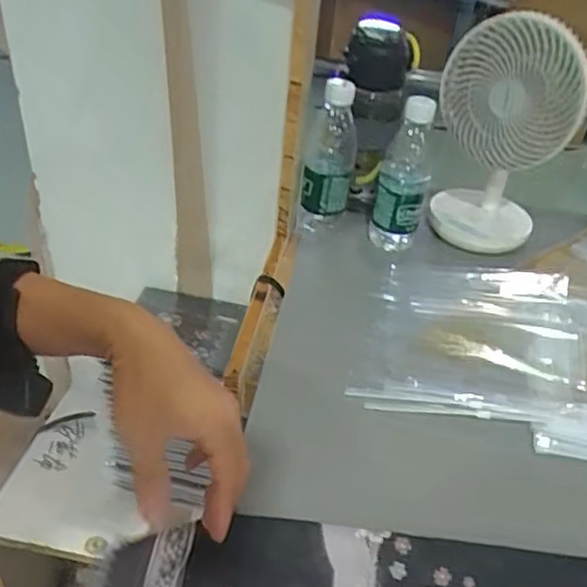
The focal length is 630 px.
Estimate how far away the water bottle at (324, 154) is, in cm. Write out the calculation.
Edge pixels: (335, 77), (312, 231)
Actual size ≈ 18.7 cm
Size in pixels = sqrt((335 - 312)^2 + (231 - 77)^2) = 156 px
Distance = focal length * actual size / size in pixels = 630 * 18.7 / 156 = 75.5 cm
